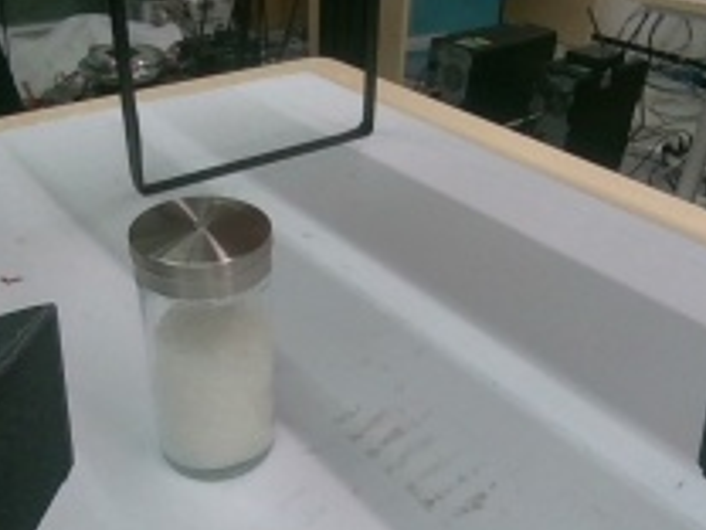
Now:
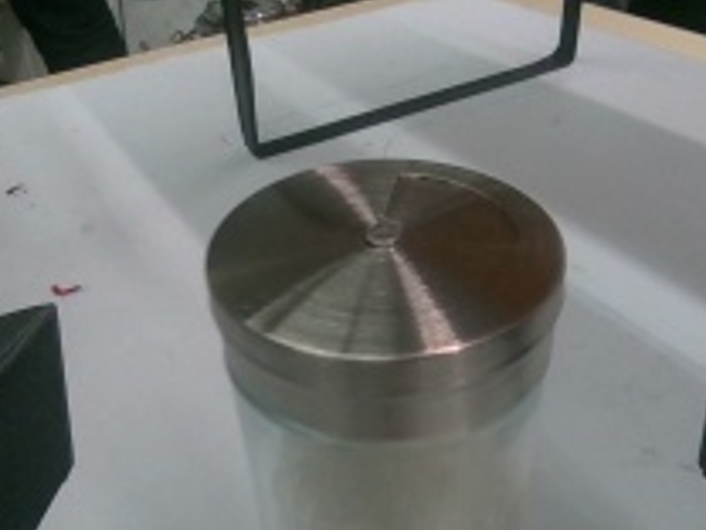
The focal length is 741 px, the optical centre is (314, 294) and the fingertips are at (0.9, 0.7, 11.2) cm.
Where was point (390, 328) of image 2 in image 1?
[204, 255]
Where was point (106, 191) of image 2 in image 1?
[31, 215]
